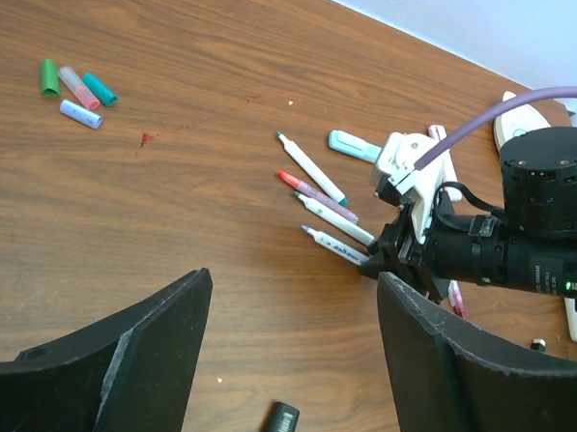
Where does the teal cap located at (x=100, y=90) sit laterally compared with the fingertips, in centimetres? left by 18.0
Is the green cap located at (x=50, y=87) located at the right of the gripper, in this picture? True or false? False.
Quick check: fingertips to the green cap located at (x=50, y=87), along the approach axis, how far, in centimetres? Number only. 21.0
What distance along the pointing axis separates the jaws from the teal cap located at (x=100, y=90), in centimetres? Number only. 22.6
